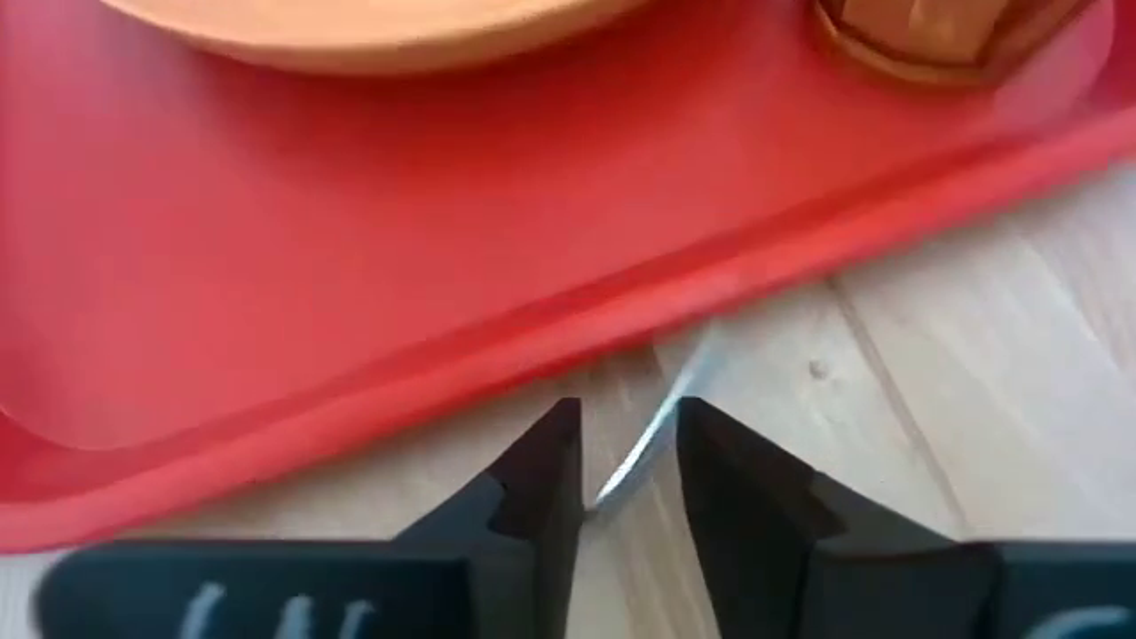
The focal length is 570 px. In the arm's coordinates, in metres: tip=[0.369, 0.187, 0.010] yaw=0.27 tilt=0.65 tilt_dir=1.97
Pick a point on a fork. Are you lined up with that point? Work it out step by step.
Fork: at (648, 435)
Going straight down, the gripper lands at: (625, 427)
Gap right in the image ≈ 0.005 m
Gap up in the image ≈ -0.001 m
Image right, in the arm's axes = (cos(yaw), sin(yaw)) = (cos(0.27), sin(0.27)) = (0.964, 0.267)
Image up, in the arm's axes = (-sin(yaw), cos(yaw)) = (-0.267, 0.964)
Move = gap right × image right + gap up × image up = 0.005 × (0.964, 0.267) + (-0.001) × (-0.267, 0.964) = (0.005, 0.000) m
Target = tip + move = (0.369, 0.187) + (0.005, 0.000) = (0.374, 0.187) m
Distance to move = √(0.005² + 0.000²) = 0.005 m
Lined up (within 0.02 m)? 0.005 < 0.02, so yes
